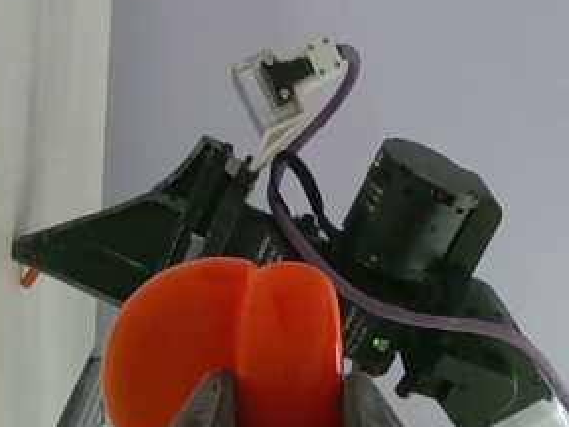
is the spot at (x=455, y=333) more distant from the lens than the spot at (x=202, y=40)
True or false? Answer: false
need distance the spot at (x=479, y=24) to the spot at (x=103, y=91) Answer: ~360 mm
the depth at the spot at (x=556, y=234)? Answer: ~801 mm
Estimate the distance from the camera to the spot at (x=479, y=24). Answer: ~756 mm
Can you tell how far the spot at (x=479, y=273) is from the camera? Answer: ~808 mm
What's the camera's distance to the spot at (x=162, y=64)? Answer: ~751 mm
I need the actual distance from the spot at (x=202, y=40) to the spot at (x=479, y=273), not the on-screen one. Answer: ~367 mm
